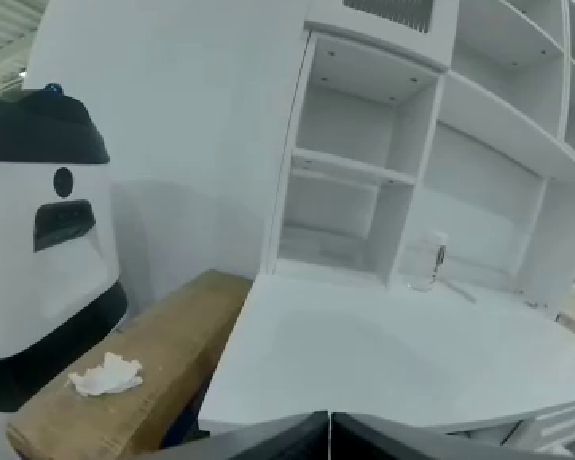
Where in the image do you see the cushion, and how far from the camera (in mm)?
not in the image
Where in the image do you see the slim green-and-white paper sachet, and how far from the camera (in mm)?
slim green-and-white paper sachet not visible
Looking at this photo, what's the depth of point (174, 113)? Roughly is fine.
735 millimeters
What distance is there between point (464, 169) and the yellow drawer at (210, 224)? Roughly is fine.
not in frame
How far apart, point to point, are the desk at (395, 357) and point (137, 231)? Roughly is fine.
865 millimeters
